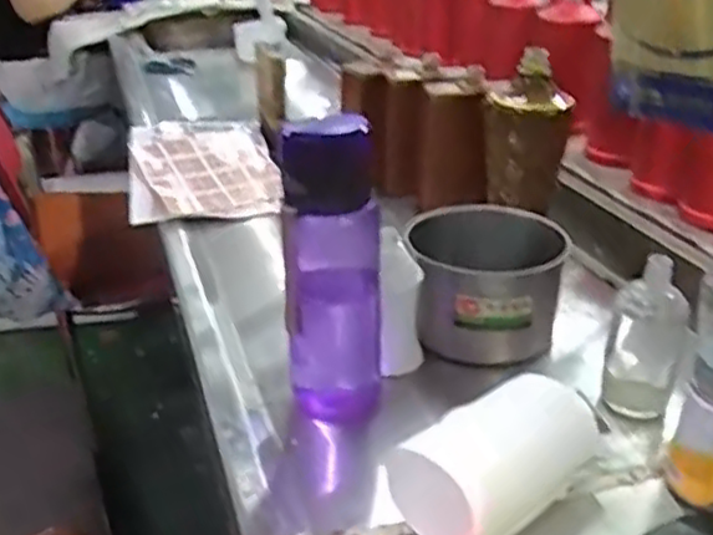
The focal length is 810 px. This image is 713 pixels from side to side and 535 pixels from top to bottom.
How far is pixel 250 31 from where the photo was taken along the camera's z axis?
1.836 metres

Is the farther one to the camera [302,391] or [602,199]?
[602,199]

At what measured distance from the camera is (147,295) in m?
1.391

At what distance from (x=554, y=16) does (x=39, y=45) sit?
5.496 ft

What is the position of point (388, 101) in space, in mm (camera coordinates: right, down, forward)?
(40, -208, 1012)

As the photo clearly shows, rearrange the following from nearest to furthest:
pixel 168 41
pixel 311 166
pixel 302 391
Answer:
pixel 311 166 → pixel 302 391 → pixel 168 41

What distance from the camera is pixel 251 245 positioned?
1.041 meters

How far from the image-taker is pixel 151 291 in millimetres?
1387

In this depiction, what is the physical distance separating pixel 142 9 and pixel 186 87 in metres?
0.336

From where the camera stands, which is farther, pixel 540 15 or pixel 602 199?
pixel 540 15

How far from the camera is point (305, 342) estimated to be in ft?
1.991

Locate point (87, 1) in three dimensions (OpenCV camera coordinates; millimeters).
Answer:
(-779, -771, 2318)

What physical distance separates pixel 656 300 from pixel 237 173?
0.621m

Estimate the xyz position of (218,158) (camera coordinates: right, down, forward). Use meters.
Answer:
(-0.179, -0.141, 1.038)

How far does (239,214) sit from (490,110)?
32.7cm

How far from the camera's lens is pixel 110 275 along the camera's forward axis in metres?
1.372

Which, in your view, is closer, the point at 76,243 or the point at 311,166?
the point at 311,166

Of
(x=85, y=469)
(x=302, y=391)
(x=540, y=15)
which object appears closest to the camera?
(x=302, y=391)

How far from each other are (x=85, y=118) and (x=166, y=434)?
1.182 metres

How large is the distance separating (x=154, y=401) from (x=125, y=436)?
0.311 ft

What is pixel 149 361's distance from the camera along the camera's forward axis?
1.842 meters

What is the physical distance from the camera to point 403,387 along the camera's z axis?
2.174 feet

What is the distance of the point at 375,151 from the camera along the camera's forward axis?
1.064 metres
